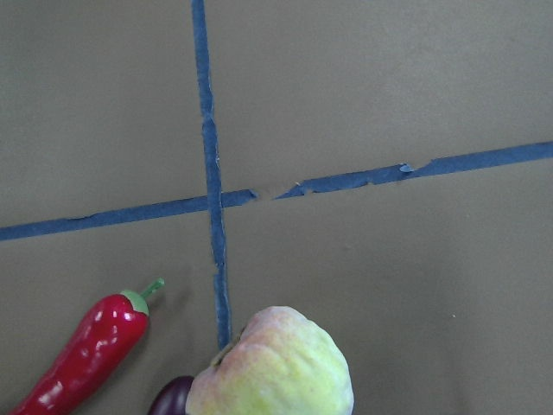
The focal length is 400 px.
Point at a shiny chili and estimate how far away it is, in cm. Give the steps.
Position in the image: (114, 324)
Edges: (71, 336), (114, 369)
Size in the image = sqrt((114 - 71)**2 + (369 - 336)**2) = 54 px
True size ~ 3.3 cm
Distance from the camera = focal length * true size / size in the image = 400 * 3.3 / 54 = 24.4 cm
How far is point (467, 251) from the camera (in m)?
0.233
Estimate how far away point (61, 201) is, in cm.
28.9
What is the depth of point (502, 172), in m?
0.238
